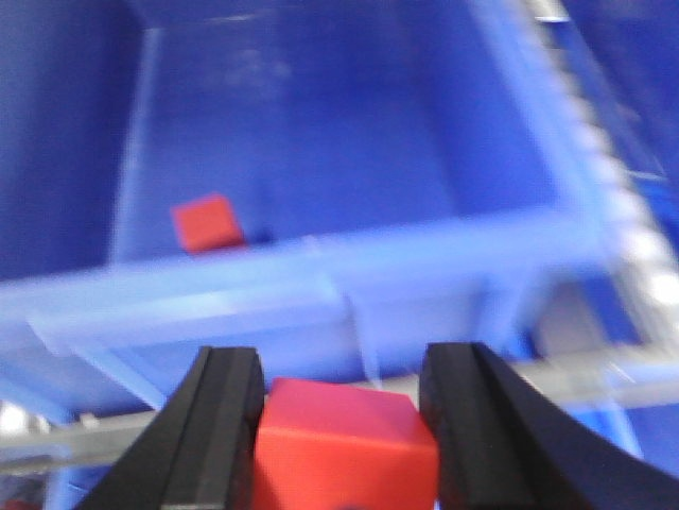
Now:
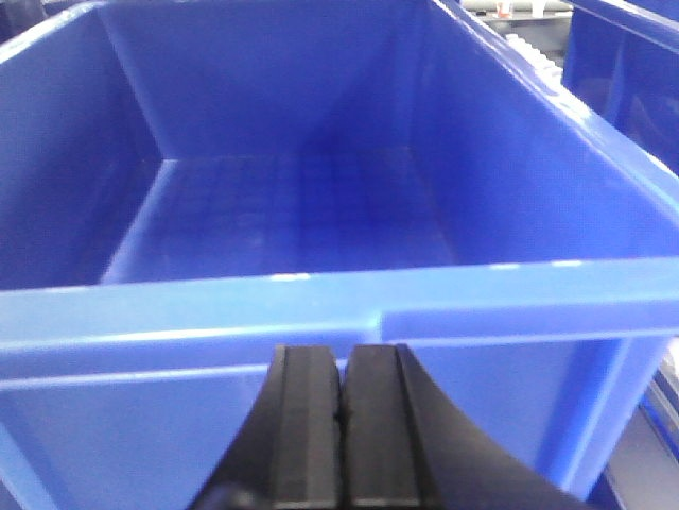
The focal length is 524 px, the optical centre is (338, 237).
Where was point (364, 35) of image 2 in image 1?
out of view
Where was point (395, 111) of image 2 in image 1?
out of view
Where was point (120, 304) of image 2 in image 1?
[134, 300]
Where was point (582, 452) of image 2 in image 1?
hidden
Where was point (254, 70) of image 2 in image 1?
out of view
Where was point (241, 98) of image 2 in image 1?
out of view
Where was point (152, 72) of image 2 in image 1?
out of view
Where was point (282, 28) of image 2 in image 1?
out of view
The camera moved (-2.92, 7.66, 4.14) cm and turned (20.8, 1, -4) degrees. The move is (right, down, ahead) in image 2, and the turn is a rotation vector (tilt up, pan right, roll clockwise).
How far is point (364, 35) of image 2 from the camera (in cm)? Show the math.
In image 1: out of view, so can't triangulate
Depth ≈ 53.9 cm
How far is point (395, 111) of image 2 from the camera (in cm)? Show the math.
In image 1: out of view, so can't triangulate
Depth ≈ 57.9 cm
